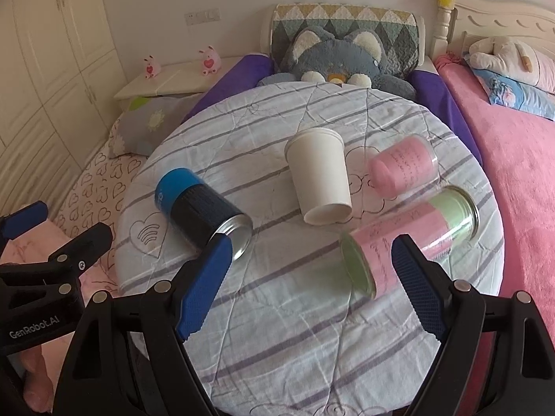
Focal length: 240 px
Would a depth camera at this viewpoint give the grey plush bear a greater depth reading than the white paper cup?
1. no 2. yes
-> 2
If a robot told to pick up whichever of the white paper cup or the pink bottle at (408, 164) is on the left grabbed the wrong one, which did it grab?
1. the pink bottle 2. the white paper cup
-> 1
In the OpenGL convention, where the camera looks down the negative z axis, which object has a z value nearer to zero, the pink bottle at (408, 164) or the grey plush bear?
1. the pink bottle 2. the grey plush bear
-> 1
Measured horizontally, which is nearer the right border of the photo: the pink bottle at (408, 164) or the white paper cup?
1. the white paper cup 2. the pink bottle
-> 2
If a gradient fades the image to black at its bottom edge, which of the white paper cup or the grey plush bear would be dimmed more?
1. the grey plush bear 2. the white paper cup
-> 2
